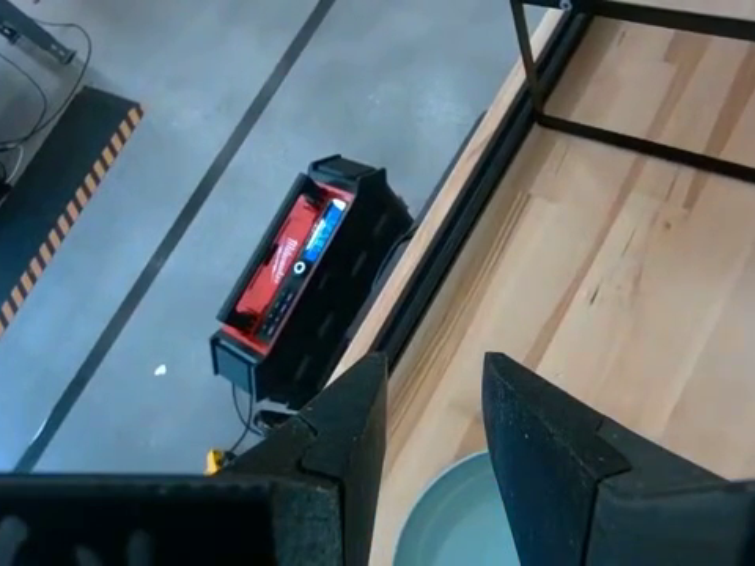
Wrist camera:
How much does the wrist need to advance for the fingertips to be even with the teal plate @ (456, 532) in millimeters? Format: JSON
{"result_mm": 174}

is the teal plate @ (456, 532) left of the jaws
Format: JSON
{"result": false}

